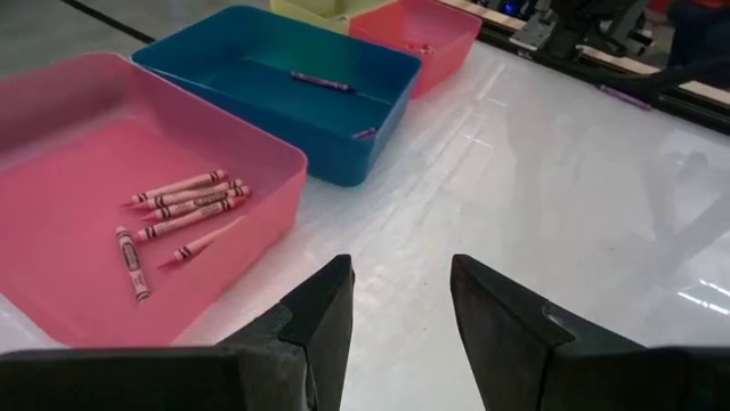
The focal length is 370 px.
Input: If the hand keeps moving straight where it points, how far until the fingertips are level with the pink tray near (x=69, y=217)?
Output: 7.0 inches in the pointing direction.
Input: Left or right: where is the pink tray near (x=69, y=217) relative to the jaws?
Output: Going by the photo, left.
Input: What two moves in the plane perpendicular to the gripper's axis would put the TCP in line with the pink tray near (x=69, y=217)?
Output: It's 9.9 inches left and 2.0 inches down in the gripper's frame.
